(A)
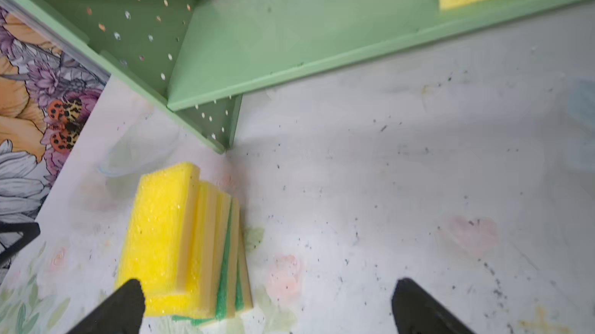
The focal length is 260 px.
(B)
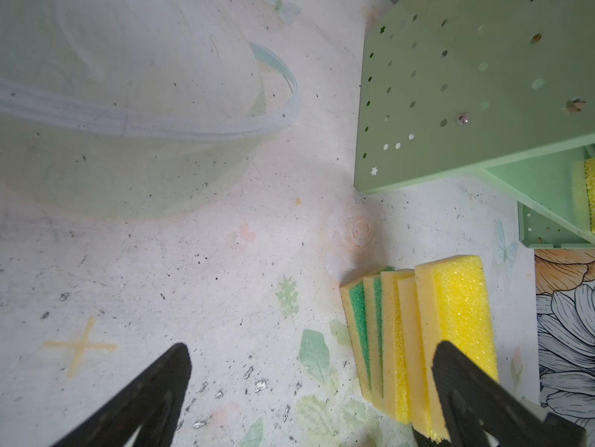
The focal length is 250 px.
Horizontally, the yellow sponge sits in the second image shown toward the right.
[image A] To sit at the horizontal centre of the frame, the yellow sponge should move right.
